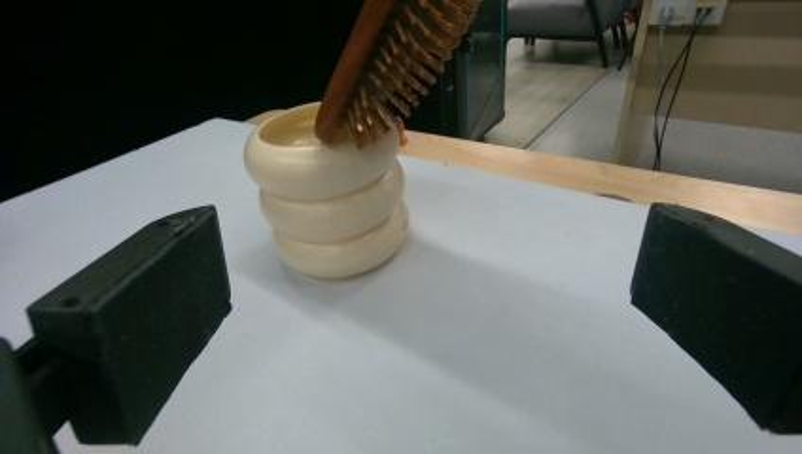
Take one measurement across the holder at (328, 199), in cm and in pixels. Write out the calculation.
Actual size: about 12.7 cm
Edge pixels: (307, 106), (362, 271)
Apparent size = sqrt((362 - 307)^2 + (271 - 106)^2) = 174 px
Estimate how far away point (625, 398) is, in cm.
19.5
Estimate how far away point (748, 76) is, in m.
1.104
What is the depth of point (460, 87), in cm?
157.6
